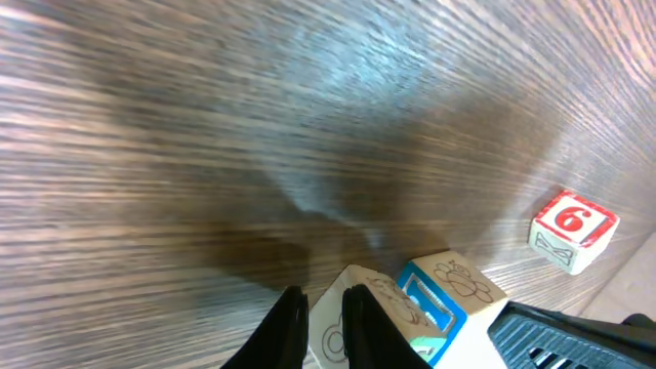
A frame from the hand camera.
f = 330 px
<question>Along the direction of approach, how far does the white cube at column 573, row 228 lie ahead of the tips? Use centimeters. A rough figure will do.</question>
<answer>8</answer>
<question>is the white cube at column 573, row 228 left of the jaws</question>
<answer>No.</answer>
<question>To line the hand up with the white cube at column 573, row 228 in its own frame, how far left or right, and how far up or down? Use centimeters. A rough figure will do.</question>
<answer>right 13, then down 3</answer>
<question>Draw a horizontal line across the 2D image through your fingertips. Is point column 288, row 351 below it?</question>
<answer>Yes.</answer>
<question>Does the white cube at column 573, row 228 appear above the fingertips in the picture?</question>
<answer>Yes.</answer>
